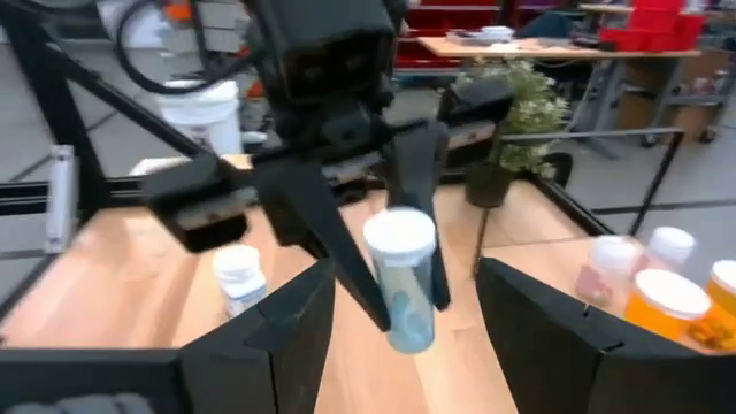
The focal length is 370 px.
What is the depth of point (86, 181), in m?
0.55
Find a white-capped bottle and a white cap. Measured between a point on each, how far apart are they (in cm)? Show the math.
White-capped bottle: pixel (236, 262), depth ≈ 34.6 cm
White cap: pixel (665, 289), depth ≈ 28.0 cm
Difference in the image plane ≈ 34.9 cm
Depth difference = 34.6 - 28.0 = 6.6 cm
Straight-line distance = √(difference in the image plane² + depth difference²) = √(34.9² + 6.6²) = 35.5 cm
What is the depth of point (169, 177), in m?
0.16
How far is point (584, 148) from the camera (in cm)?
288.7
